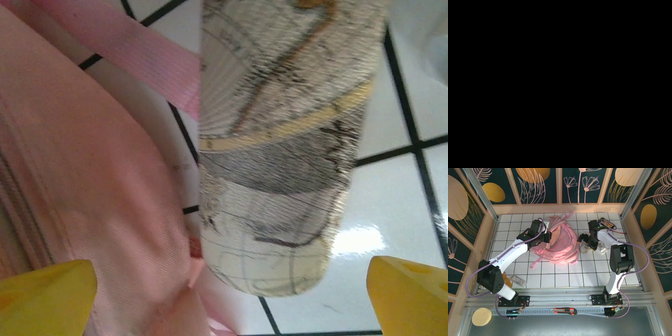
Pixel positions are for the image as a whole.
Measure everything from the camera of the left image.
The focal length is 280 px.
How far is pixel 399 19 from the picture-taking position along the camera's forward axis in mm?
103

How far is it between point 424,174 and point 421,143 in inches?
0.57

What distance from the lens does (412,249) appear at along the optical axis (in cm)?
13.2

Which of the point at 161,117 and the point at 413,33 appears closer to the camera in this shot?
the point at 413,33

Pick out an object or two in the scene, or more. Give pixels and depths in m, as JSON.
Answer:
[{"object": "map-printed tube", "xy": [280, 140], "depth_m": 0.099}]

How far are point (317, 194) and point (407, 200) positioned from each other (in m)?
0.052

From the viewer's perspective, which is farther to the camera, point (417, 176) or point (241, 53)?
point (417, 176)

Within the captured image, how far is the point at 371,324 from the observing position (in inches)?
6.06

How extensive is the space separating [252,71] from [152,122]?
0.261ft

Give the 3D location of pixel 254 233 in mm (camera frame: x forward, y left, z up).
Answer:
(117, -13, -26)

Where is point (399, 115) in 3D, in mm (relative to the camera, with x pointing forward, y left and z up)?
(115, -74, 23)

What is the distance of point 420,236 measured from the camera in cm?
12.9

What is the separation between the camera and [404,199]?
126mm

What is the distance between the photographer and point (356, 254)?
14.3 centimetres

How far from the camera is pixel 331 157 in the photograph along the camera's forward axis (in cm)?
10.0

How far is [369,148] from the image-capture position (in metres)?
0.123

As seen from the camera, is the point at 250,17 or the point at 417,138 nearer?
the point at 250,17

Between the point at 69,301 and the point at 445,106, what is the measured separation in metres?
0.150
